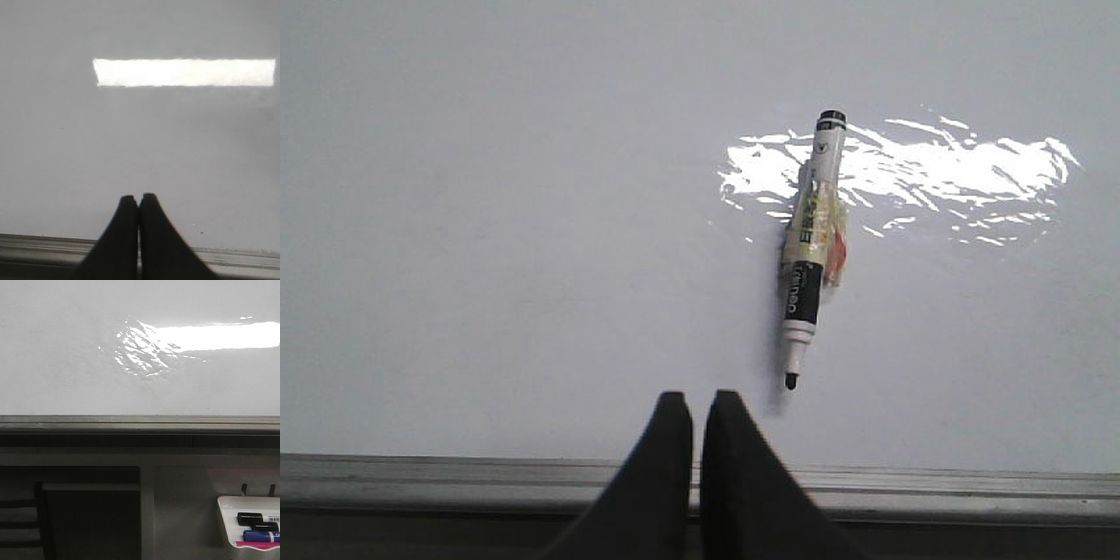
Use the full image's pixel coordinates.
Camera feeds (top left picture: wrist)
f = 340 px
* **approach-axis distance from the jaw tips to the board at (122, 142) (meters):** 0.17
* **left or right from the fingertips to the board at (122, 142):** left
